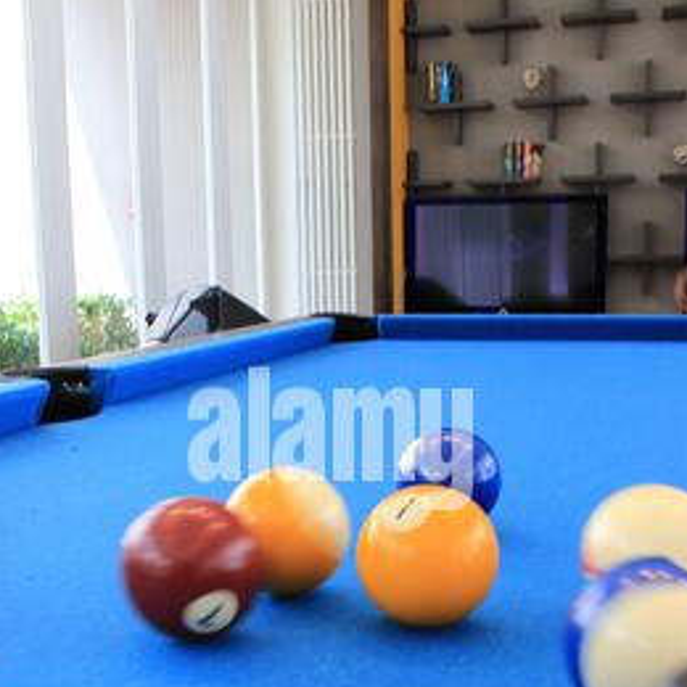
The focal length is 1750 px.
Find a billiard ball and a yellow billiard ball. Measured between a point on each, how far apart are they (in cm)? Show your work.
Billiard ball: pixel (191, 566), depth ≈ 69.7 cm
Yellow billiard ball: pixel (429, 556), depth ≈ 70.5 cm
Gap in the image plane ≈ 9.5 cm
Depth gap = 70.5 − 69.7 = 0.8 cm
Distance = √(gap in the image plane² + depth gap²) = √(9.5² + 0.8²) = 9.5 cm
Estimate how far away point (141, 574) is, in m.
0.701
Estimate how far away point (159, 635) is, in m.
0.706
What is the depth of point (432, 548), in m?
0.706
